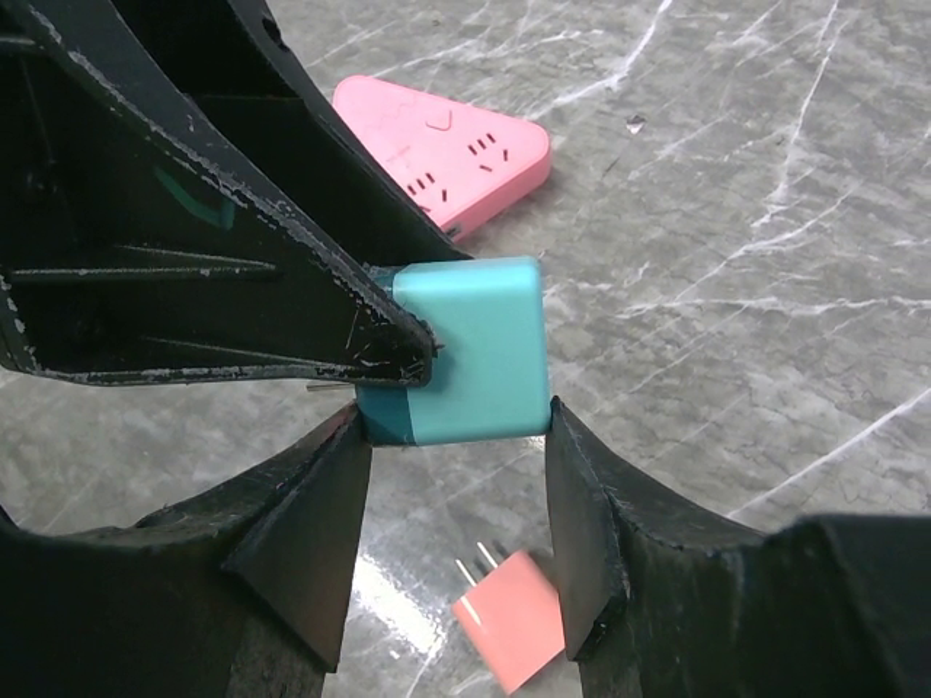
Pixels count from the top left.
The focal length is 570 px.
Q: If a person carried the pink triangular socket block at pixel (463, 160) to the teal plug at pixel (486, 393), would they be moving it farther from the camera or closer to the camera?
A: Closer
Q: Answer down or up: on screen, which way is the teal plug at pixel (486, 393) from the pink triangular socket block at pixel (463, 160)?
A: Down
